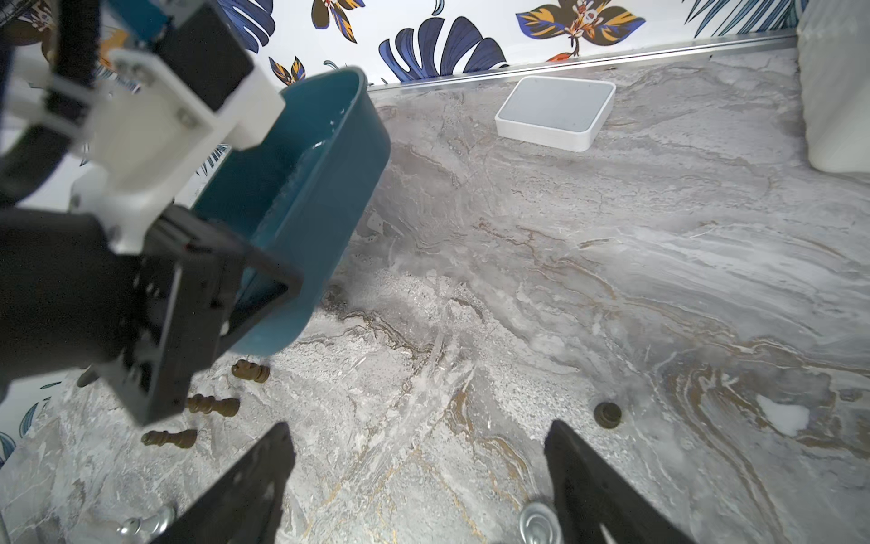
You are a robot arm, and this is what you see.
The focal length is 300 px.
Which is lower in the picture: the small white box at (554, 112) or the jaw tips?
The jaw tips are lower in the picture.
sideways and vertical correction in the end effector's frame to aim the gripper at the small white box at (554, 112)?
It's 0.138 m to the right and 0.080 m up.
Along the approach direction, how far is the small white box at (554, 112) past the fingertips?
The small white box at (554, 112): 0.294 m.
